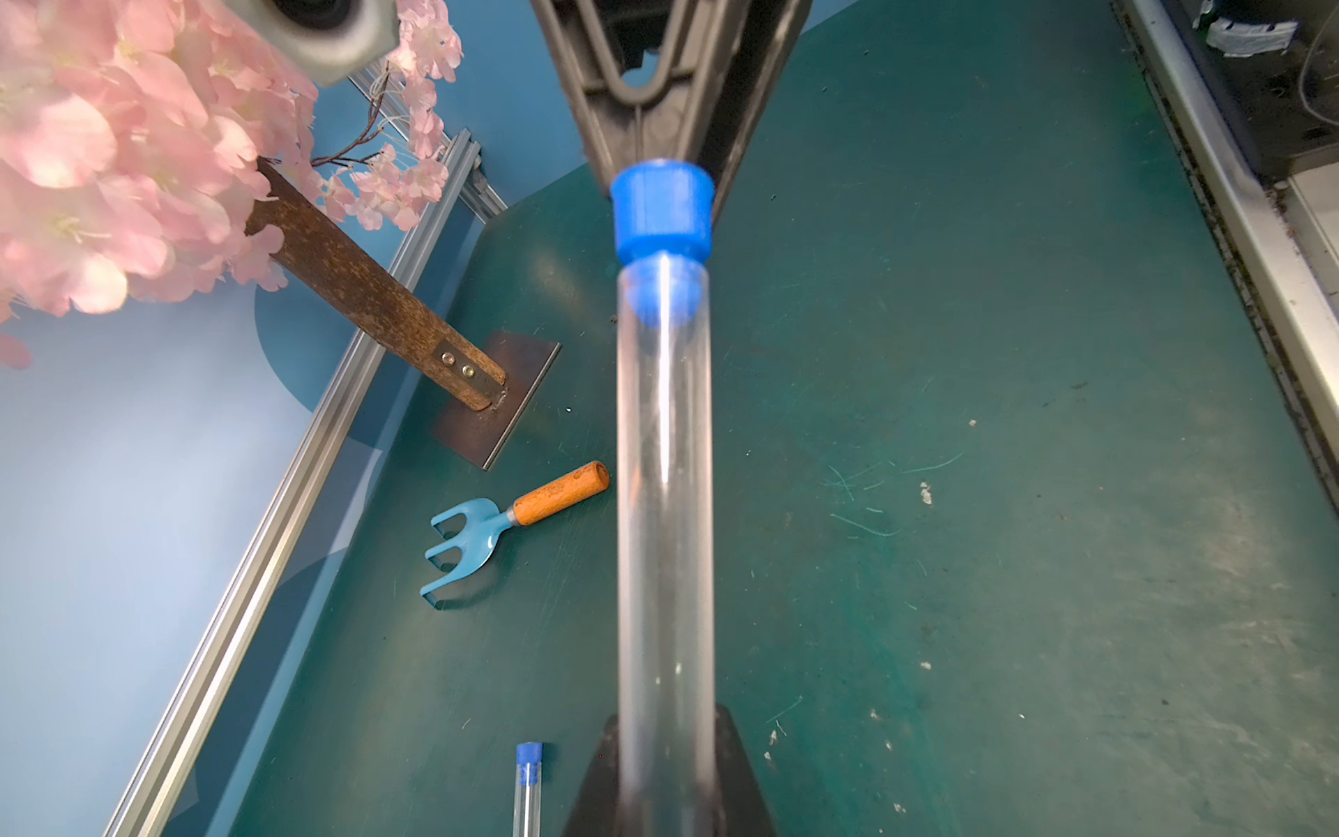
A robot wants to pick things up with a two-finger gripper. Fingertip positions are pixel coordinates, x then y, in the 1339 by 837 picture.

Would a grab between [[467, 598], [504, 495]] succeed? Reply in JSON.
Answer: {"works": true}

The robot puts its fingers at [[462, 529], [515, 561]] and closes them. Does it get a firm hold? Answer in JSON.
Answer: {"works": false, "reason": "finger_hits_object"}

